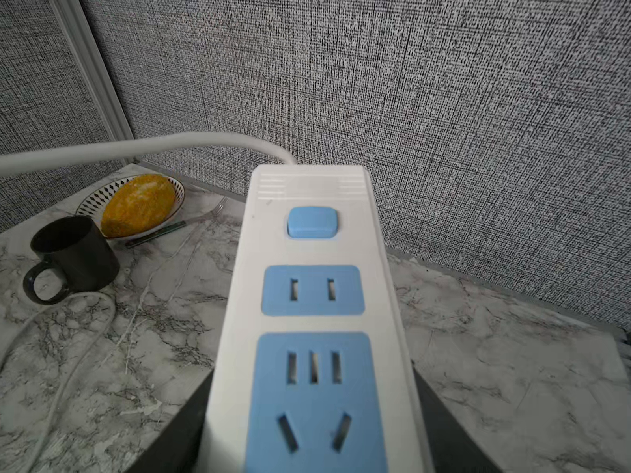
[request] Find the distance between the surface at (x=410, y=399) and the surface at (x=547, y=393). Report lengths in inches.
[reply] 18 inches
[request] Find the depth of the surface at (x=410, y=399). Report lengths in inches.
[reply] 3 inches
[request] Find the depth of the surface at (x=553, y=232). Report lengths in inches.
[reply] 15 inches
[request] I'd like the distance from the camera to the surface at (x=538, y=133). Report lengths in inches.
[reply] 13 inches
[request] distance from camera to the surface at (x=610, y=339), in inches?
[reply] 17 inches
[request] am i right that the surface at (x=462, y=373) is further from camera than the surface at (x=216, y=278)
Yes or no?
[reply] no
